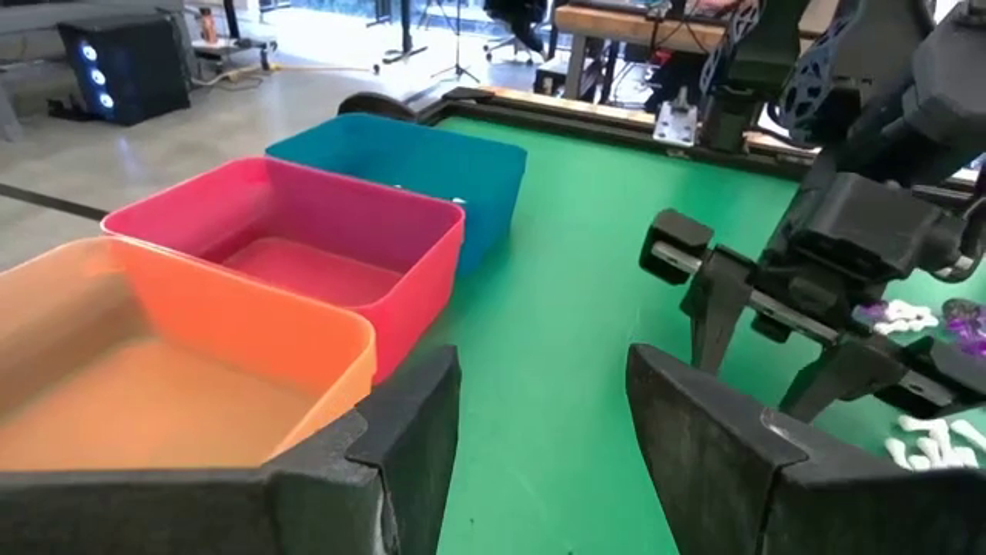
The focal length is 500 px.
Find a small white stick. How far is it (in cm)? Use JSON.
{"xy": [895, 446], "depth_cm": 28.2}
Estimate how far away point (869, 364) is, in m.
0.257
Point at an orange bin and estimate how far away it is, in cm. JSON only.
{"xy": [179, 367], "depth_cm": 28.0}
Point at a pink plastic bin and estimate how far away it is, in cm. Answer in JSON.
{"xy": [344, 239], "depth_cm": 37.7}
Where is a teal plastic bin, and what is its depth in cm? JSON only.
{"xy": [459, 168], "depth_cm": 45.7}
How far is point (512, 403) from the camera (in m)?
0.295
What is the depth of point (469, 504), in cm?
24.1
